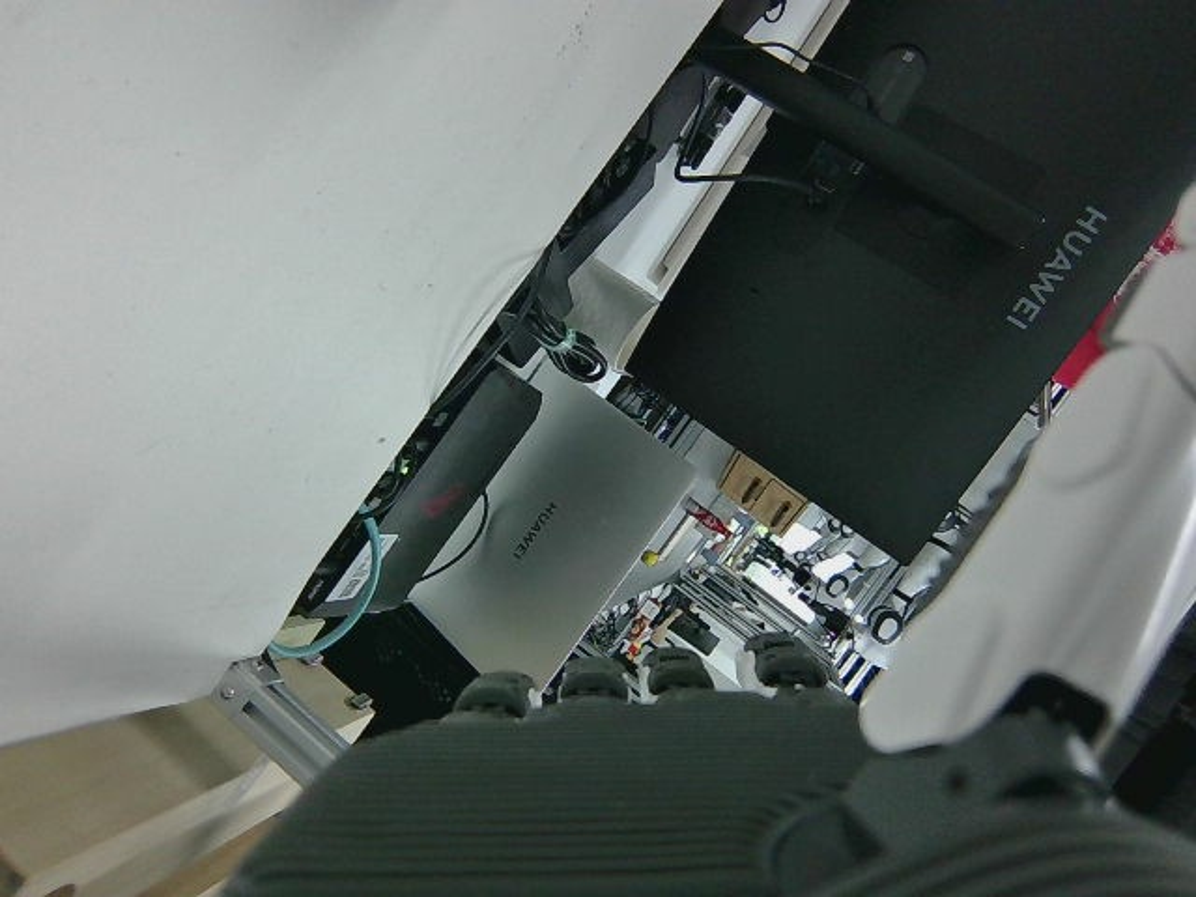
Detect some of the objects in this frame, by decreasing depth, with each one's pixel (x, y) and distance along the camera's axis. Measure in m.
- silver Huawei laptop: [576, 505], 0.903 m
- coiled black cable: [574, 354], 0.765 m
- black Huawei monitor: [873, 348], 0.736 m

